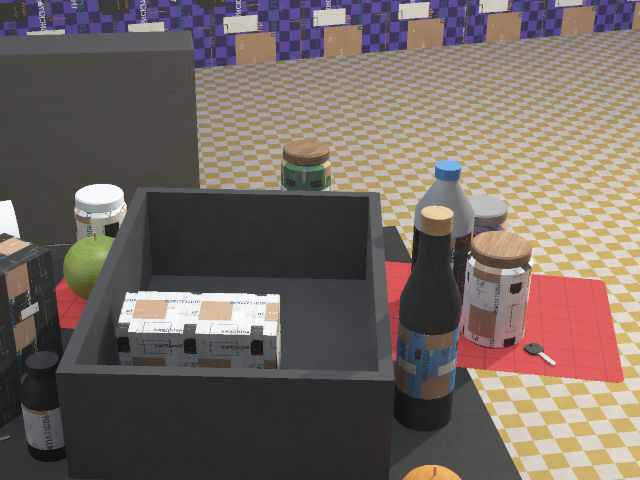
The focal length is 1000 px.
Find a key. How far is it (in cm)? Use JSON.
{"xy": [539, 351], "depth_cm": 114.1}
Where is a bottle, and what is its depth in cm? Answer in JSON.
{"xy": [428, 330], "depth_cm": 95.9}
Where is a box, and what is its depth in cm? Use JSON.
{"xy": [199, 330], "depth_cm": 100.3}
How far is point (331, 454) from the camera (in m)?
0.924
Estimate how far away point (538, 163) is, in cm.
331.0
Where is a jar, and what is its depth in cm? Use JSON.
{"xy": [496, 289], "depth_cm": 110.7}
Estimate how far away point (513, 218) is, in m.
2.937
